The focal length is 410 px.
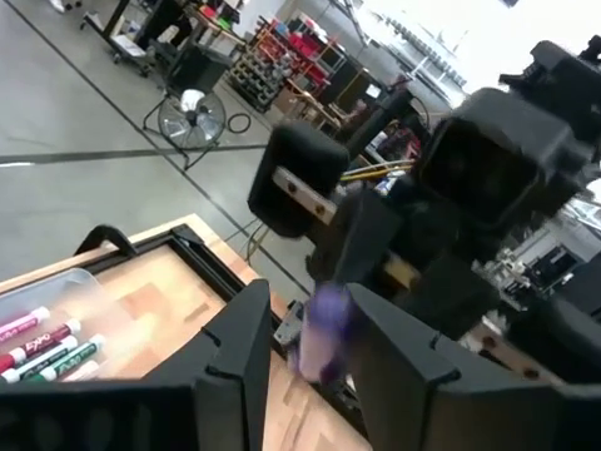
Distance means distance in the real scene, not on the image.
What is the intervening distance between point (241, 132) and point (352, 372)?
4838 millimetres

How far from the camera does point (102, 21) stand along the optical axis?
12.506 feet

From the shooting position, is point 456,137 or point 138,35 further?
point 138,35

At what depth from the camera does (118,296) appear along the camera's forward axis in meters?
0.606

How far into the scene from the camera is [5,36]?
2.763 metres

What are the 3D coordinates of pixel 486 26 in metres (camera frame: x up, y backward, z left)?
(2.006, -4.212, -1.872)

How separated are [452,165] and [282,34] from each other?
5240 mm

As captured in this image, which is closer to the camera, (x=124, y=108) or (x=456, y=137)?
(x=456, y=137)

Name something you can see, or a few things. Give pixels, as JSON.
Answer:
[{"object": "clear bin", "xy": [19, 341]}]

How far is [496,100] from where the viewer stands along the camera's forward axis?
18.6cm

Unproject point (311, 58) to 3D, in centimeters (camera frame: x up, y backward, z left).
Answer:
(203.4, -496.0, -12.2)

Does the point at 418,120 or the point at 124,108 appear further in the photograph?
the point at 124,108

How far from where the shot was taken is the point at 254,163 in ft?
14.631

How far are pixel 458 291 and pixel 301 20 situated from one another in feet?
17.417

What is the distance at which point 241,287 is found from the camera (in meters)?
0.848

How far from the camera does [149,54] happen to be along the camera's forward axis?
3.927 metres

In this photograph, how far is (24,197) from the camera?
1.818 meters

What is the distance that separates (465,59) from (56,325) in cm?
492.1
